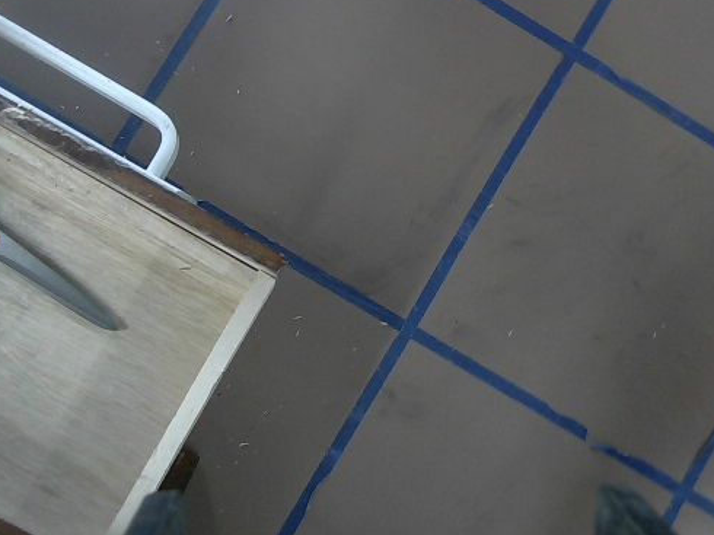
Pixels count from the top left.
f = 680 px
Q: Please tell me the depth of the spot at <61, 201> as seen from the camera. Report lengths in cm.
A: 35.3cm
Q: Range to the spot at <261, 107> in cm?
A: 48.2cm
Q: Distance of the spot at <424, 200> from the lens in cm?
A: 49.2cm
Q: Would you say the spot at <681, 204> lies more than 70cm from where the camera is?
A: no
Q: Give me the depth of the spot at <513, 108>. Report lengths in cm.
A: 49.9cm
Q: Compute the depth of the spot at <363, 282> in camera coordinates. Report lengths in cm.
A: 48.8cm
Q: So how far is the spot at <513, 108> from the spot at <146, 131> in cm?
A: 26.6cm
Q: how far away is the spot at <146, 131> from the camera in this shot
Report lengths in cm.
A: 47.5cm
